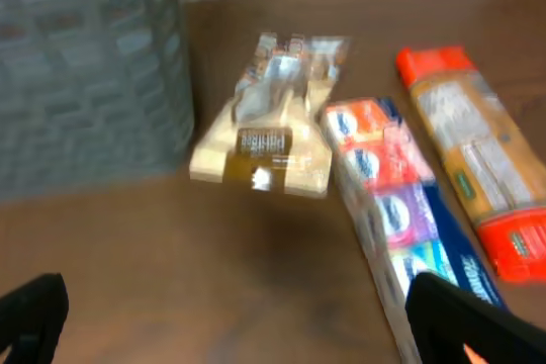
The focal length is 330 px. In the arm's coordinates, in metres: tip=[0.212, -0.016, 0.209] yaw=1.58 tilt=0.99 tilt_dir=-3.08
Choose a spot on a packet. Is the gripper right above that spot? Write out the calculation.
Packet: pixel (507, 188)
Where the gripper would land: (257, 355)
Gap right in the picture ≈ 0.237 m
Gap up in the picture ≈ 0.134 m
Picture right, in the arm's axes = (cos(yaw), sin(yaw)) = (cos(1.58), sin(1.58)) = (-0.009, 1.000)
Picture up, in the arm's axes = (-sin(yaw), cos(yaw)) = (-1.000, -0.009)
Move = gap right · picture right + gap up · picture up = 0.237 · (-0.009, 1.000) + 0.134 · (-1.000, -0.009) = (-0.136, 0.236) m
Target = tip + move = (0.212, -0.016) + (-0.136, 0.236) = (0.076, 0.220) m
Length of the move = √((-0.136)² + 0.236²) = 0.272 m
Lined up (within 0.02 m)? 0.272 ≥ 0.02, so no
